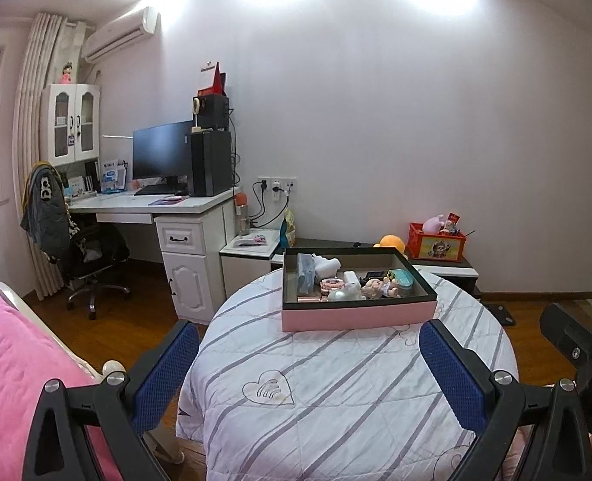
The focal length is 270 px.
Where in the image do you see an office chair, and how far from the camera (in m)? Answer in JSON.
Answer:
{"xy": [89, 254], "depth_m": 1.396}

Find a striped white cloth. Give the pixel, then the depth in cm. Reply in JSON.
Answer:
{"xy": [348, 397], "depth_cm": 30.1}

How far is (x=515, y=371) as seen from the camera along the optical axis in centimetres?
28.4

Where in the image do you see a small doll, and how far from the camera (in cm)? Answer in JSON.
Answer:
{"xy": [376, 289], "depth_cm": 49.2}

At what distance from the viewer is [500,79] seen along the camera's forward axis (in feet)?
3.739

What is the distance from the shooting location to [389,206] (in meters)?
1.597

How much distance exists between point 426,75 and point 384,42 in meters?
0.338

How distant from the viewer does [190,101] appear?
1.586 metres

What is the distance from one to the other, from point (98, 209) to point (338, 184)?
1.561 m

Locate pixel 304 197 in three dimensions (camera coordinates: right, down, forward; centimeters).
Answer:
(5.1, -27.0, 167.9)

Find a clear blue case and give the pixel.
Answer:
(305, 270)

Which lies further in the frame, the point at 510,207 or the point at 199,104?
the point at 510,207

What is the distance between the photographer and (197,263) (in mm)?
1342

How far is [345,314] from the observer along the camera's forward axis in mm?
430

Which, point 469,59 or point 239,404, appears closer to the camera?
point 239,404

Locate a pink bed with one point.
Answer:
[7,371]

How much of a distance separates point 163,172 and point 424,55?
1.888 m

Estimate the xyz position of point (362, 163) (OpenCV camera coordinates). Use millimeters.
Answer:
(402, -469, 1542)

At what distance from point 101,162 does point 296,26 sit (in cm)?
198.7

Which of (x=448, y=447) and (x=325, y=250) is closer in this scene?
(x=448, y=447)

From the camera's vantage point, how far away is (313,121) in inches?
59.32

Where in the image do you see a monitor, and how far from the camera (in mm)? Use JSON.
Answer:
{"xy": [162, 155], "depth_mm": 1587}

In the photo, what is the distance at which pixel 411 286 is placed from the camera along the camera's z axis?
0.516m
